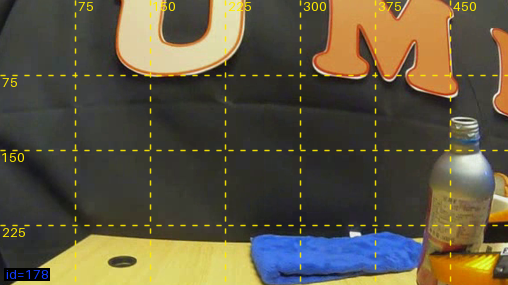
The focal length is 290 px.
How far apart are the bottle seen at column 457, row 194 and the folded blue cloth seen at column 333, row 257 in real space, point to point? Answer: 28.5 cm.
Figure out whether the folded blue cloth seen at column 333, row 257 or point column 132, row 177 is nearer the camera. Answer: The folded blue cloth seen at column 333, row 257.
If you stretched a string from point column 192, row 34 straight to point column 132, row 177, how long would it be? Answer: 36.8 cm.
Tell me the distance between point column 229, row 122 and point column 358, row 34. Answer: 34.6 cm.
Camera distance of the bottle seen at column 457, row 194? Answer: 18.7 cm.
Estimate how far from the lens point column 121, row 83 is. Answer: 53.8 cm.
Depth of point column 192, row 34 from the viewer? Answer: 54.7 cm.
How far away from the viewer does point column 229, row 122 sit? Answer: 55.7 cm.
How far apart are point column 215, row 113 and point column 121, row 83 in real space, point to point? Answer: 21.5 cm.
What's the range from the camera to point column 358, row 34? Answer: 52.9 cm.
